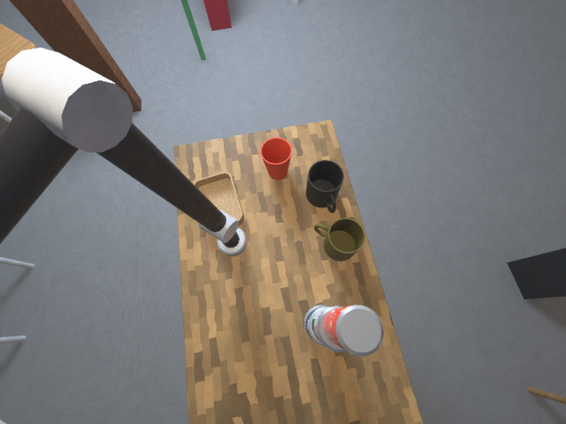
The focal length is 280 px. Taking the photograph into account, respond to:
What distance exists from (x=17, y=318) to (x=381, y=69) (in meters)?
2.713

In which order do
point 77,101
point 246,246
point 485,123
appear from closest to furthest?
point 77,101, point 246,246, point 485,123

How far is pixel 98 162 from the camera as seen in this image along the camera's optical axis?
1.817 metres

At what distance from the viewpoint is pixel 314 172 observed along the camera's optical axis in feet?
2.502

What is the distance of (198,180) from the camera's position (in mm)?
790

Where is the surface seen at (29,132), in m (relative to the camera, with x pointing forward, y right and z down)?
(0.205, -0.184, -0.058)

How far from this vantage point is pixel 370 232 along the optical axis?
1.611 meters

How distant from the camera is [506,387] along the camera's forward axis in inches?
52.44

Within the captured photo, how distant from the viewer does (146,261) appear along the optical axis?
158.3 centimetres

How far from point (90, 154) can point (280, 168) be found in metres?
1.685

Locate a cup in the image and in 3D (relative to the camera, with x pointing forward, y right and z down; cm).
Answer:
[276,155], at (80.4, -1.9, -16.3)

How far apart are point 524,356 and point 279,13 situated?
275.3 centimetres

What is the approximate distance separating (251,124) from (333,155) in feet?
3.887

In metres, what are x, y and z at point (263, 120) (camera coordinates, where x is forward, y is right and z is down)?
(1.902, -0.135, -0.619)

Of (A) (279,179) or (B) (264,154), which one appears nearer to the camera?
(B) (264,154)

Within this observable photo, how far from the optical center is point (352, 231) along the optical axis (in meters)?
0.731

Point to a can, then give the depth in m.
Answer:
(355, 329), 0.311 m

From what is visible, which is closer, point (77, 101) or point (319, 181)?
point (77, 101)

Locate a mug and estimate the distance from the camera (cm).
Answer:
(342, 238), 75.4 cm

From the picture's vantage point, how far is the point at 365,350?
303 mm
